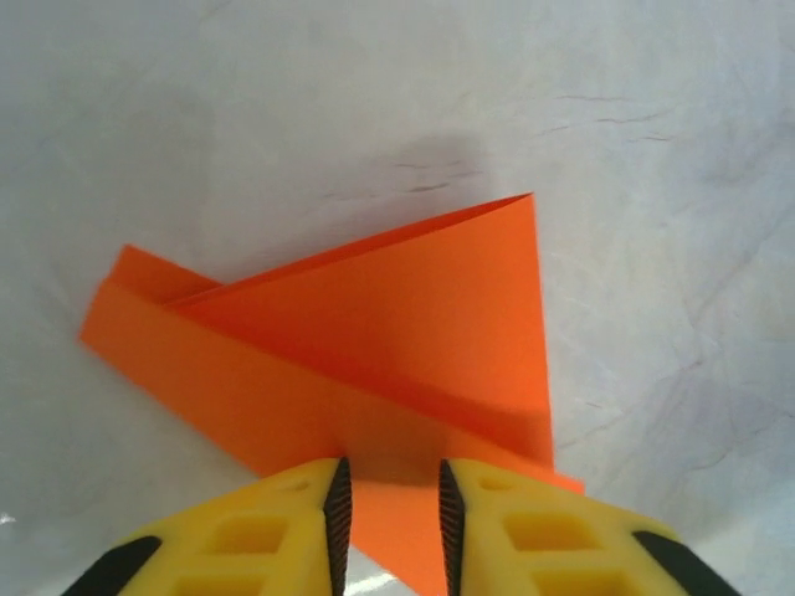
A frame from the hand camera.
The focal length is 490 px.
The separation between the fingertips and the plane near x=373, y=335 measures 2.9 centimetres.
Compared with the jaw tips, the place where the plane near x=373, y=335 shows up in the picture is higher.
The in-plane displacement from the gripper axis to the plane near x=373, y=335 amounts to 0.4 centimetres left and 2.2 centimetres up.
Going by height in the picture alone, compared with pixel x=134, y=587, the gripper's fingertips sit higher.
